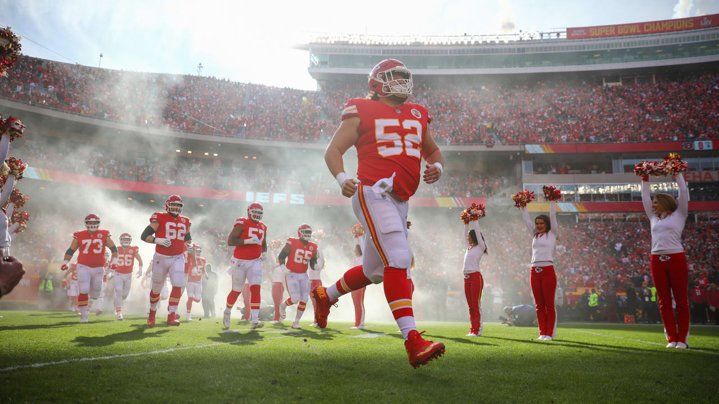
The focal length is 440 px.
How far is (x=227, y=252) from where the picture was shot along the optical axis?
27.8 meters

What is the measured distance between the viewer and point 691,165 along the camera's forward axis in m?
33.0

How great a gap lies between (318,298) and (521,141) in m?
33.5

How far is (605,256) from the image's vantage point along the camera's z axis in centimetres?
2662

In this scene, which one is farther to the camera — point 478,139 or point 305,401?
point 478,139

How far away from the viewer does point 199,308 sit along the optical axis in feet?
68.4

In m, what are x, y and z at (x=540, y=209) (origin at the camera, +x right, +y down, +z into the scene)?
(13.20, 0.51, 31.89)

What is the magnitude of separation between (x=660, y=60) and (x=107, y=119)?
45.0m

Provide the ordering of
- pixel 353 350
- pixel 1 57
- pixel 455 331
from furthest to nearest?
pixel 455 331 > pixel 353 350 > pixel 1 57

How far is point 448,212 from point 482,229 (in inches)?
152

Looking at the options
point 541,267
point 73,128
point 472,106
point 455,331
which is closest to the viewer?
point 541,267

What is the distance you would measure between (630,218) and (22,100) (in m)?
41.1

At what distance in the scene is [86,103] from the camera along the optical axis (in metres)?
30.4

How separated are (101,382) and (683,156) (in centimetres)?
4008

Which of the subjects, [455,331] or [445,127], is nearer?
[455,331]

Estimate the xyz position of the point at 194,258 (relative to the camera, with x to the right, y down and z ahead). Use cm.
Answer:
(-371, 128, 985)

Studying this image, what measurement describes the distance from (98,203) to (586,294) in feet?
94.7

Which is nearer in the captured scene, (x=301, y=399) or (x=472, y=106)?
(x=301, y=399)

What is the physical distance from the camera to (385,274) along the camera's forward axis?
3617 mm

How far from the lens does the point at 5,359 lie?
147 inches

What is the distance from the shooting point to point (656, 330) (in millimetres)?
11430

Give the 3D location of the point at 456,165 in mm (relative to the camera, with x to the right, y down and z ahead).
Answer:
(8447, -3189, 37938)

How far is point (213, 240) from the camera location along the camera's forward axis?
1167 inches
